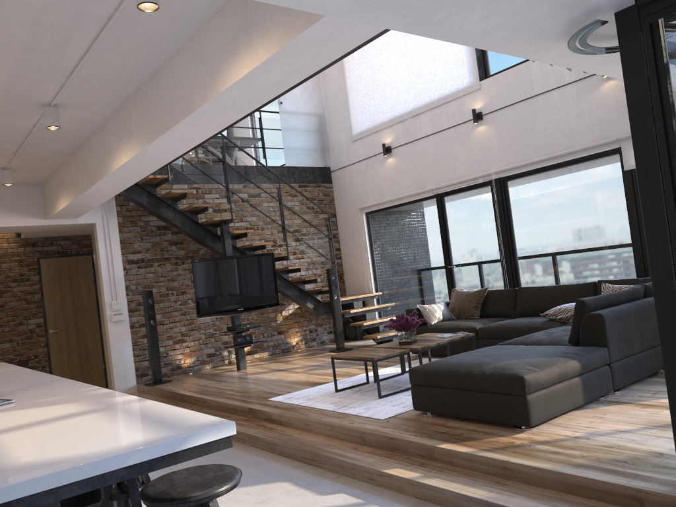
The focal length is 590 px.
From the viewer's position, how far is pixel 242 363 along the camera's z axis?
25.5 ft

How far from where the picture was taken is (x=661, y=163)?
2363mm

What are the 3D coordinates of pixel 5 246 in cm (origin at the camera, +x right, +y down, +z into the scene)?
(-482, -23, 849)

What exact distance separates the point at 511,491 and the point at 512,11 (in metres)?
2.23

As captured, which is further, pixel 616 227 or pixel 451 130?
pixel 451 130

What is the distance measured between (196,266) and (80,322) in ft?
9.42

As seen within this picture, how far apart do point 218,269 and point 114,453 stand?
20.2 feet

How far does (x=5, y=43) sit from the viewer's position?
3.41 metres

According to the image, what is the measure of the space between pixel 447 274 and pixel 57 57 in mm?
5779

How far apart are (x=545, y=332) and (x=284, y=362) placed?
13.3 ft

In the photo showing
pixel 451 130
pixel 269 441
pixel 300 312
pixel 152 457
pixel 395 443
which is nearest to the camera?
pixel 152 457

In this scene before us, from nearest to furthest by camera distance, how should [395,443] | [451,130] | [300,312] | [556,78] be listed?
[395,443]
[556,78]
[451,130]
[300,312]

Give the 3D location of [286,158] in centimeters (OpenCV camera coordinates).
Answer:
(-83, -167, 940)

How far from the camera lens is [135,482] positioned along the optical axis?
247 cm

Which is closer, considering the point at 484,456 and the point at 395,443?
the point at 484,456

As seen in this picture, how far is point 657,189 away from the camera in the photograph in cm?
245

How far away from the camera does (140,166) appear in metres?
5.00

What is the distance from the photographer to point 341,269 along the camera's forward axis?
995cm

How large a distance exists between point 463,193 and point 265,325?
354cm

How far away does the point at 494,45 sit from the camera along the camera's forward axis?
2741 millimetres

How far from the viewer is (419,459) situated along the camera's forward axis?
358 cm

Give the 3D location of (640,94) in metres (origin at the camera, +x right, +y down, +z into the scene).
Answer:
(1.28, -0.71, 2.48)

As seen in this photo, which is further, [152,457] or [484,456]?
[484,456]
